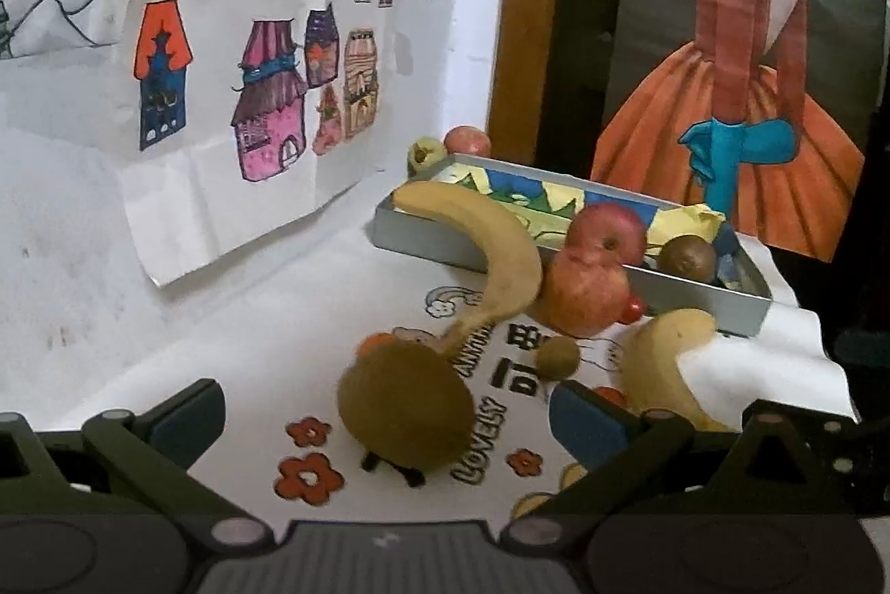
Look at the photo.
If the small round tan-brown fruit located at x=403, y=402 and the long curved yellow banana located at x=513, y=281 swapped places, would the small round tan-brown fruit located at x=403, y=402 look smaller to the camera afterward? yes
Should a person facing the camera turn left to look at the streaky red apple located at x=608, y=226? yes
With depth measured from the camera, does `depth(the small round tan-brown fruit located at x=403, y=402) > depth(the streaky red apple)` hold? no
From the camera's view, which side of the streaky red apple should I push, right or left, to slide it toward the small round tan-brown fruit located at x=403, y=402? right
